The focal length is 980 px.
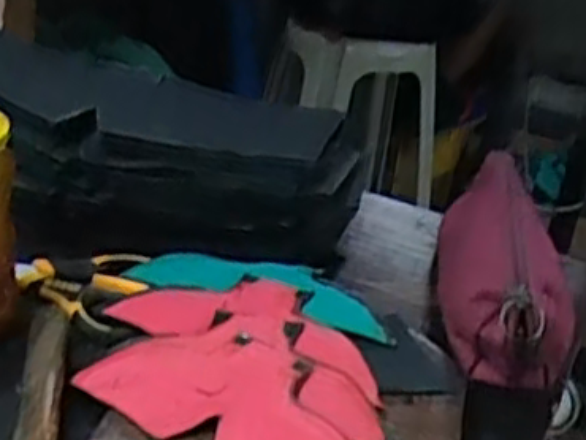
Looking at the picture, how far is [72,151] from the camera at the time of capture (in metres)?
0.647

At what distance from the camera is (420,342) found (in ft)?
1.927

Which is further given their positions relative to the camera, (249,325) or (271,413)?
(249,325)

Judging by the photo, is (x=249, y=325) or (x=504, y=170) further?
(x=504, y=170)

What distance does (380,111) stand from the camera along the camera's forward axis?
218.3cm

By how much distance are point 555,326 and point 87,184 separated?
311 millimetres

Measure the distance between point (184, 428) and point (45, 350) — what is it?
9.6cm

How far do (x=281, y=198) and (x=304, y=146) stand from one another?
4.0cm

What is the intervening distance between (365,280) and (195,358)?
191mm

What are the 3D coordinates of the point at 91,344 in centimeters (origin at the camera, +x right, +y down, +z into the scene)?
(-12.1, 7.4, 58.2)

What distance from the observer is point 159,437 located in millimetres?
490

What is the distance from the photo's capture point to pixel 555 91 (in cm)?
207.1

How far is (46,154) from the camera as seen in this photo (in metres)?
0.651

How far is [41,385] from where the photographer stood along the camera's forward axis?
1.668 ft

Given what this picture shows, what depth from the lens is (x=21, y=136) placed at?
0.650 meters

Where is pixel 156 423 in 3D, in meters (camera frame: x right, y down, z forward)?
(-0.069, 0.103, 0.495)

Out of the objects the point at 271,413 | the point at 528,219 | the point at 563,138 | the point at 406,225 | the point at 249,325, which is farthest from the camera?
the point at 563,138

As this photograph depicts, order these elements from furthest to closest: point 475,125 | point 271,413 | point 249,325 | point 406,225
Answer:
point 475,125 > point 406,225 > point 249,325 > point 271,413

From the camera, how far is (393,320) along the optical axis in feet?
1.969

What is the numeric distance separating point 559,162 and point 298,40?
1.892 ft

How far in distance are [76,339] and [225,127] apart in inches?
7.01

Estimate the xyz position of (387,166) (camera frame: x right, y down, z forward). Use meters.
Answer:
(0.233, -0.132, 2.444)

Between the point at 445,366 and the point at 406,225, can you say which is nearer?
the point at 445,366
